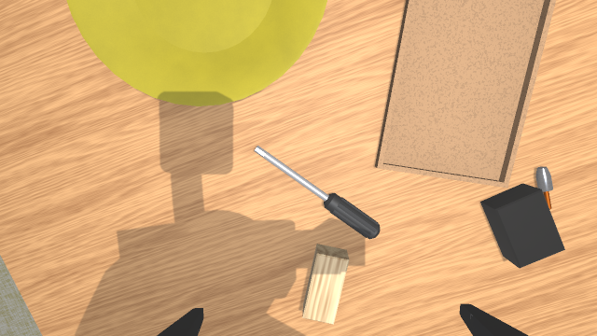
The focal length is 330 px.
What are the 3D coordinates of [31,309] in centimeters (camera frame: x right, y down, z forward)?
(-27.0, 14.3, 33.7)

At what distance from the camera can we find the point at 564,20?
27.4 cm

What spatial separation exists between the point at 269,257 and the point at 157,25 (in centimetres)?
22.8

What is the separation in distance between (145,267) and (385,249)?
232 mm

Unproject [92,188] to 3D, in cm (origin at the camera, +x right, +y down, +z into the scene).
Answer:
(-19.3, 1.9, 31.4)

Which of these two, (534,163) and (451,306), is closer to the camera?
(534,163)

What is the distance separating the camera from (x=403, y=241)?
0.310 meters

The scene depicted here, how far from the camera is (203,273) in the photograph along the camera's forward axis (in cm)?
32.3

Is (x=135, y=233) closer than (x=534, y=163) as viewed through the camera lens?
No

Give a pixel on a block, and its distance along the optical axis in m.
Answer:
(326,284), 0.293 m

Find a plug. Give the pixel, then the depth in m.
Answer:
(545, 182), 0.286 m

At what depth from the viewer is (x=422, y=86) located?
284mm

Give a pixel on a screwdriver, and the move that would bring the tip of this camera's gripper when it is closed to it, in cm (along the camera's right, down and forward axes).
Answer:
(331, 201), offset (1.8, -1.7, 18.2)

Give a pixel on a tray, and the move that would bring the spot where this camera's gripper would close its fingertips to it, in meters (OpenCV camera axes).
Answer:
(463, 88), offset (0.129, -0.114, 0.175)

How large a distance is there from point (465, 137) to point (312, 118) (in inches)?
5.29

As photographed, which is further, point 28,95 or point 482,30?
point 28,95

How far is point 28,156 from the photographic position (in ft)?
1.021

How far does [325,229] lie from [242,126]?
121 mm

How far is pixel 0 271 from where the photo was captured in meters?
1.239

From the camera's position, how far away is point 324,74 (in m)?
0.289

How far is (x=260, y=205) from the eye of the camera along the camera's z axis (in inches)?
12.19
